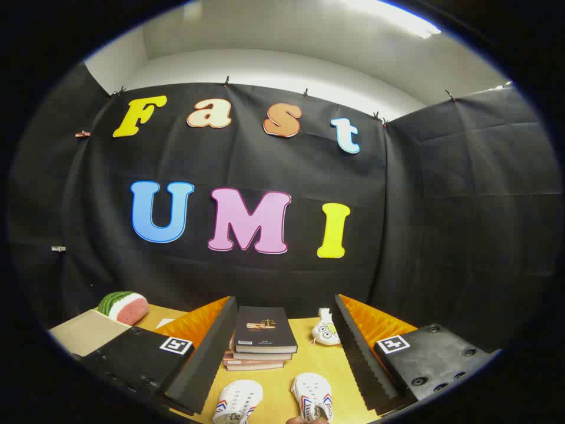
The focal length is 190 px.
Estimate how far from the lens the small white plush toy seen at column 325, row 330 is. (Unit: millimetres) No need to be exact. Just the number. Answer: 524
what depth is the spot at pixel column 304, row 237 at
(Unit: millimetres) No need to be exact. Just the number. Answer: 941
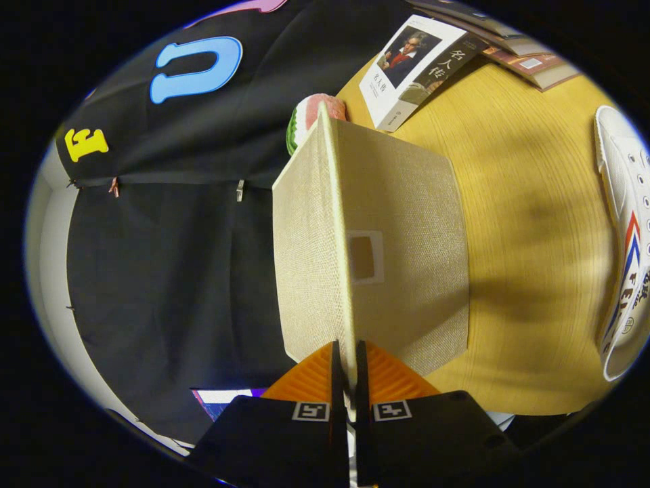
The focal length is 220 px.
Estimate how far from the lens the box lid seen at column 372, row 250 is. (Unit: millimetres) No need to be exact. Just the number. Answer: 157
what depth is the spot at pixel column 502, row 372 at
(Unit: millimetres) No need to be exact. Just the number. Answer: 155
